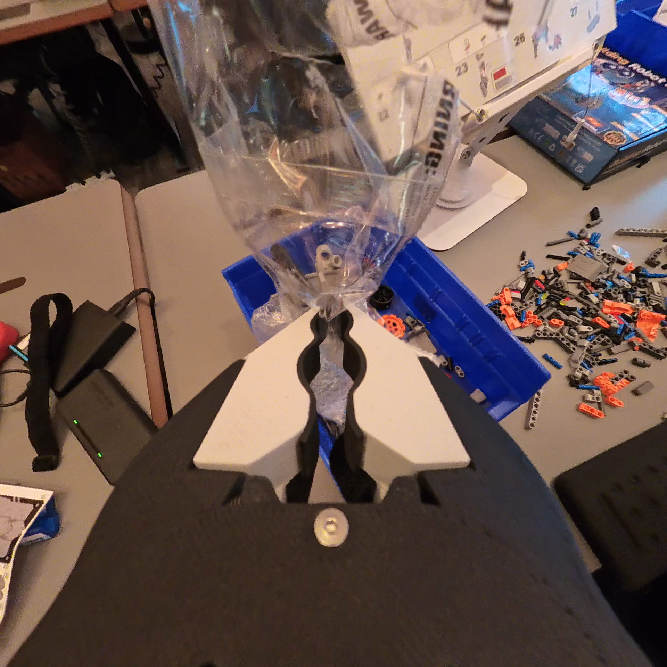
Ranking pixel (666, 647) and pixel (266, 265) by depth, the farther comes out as pixel (666, 647).
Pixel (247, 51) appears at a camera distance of 8 centimetres.
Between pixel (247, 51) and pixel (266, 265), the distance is 7 centimetres.
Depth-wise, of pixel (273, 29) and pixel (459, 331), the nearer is pixel (273, 29).
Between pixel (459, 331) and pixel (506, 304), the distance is 12 centimetres.
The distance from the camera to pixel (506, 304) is 39 centimetres.
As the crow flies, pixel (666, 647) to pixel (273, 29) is 55 centimetres.
